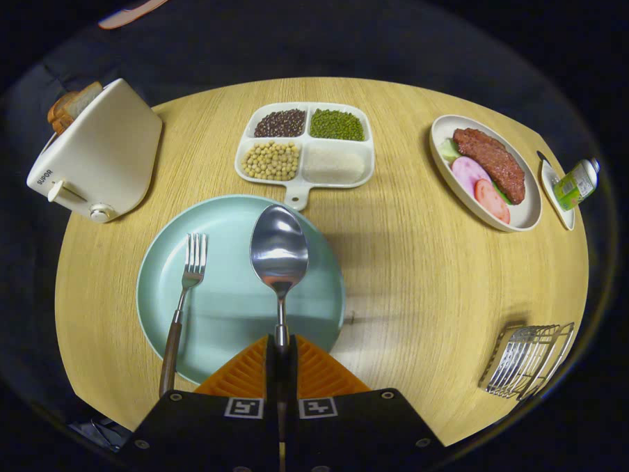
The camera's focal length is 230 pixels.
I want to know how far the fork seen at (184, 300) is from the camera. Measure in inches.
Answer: 7.5 in
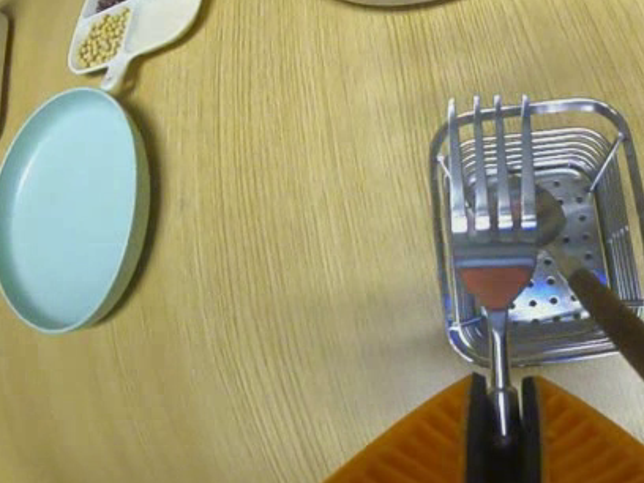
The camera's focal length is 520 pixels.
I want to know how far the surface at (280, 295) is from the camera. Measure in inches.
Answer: 12.8 in
